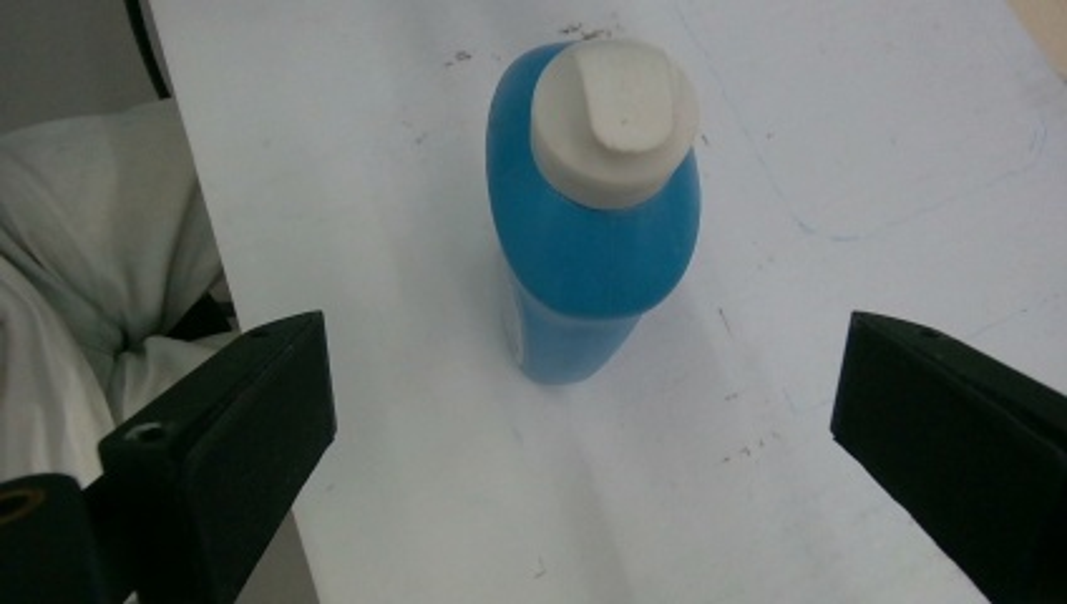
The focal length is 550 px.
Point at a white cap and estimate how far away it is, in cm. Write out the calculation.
Position in the image: (612, 122)
Edge pixels: (615, 41), (615, 207)
Size in pixels = 207 - 41 = 166 px
True size ~ 3.1 cm
Distance from the camera = focal length * true size / size in pixels = 550 * 3.1 / 166 = 10.3 cm
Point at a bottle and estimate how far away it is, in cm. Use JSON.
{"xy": [590, 164], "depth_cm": 10.0}
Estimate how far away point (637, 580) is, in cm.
25.9
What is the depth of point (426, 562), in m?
0.26
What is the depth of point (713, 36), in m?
0.33
